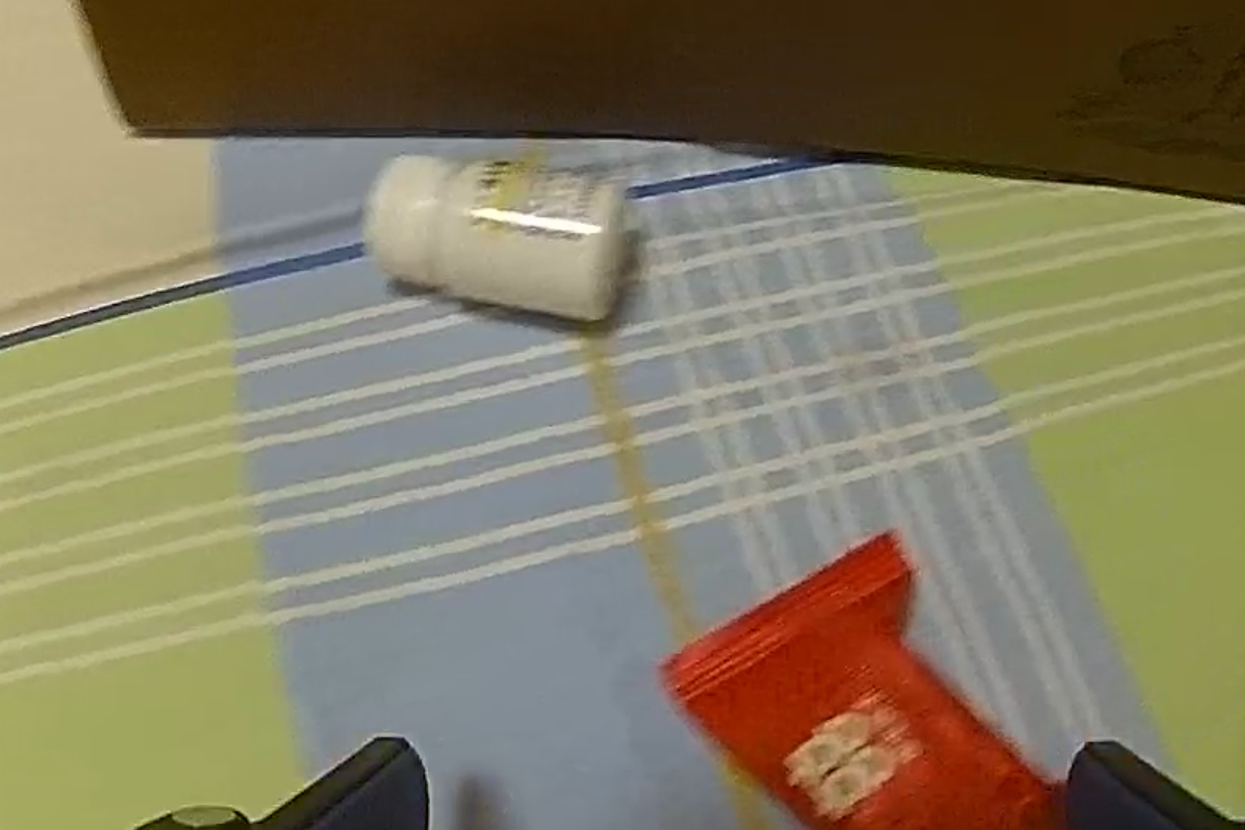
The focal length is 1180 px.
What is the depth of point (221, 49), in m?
0.211
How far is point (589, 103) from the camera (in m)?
0.236
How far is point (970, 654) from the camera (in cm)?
20.7
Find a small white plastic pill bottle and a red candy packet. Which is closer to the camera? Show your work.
Small white plastic pill bottle: at (507, 233), depth ≈ 20.8 cm
Red candy packet: at (812, 689), depth ≈ 18.6 cm
Compare the depths: 18.6 < 20.8
Closer: red candy packet
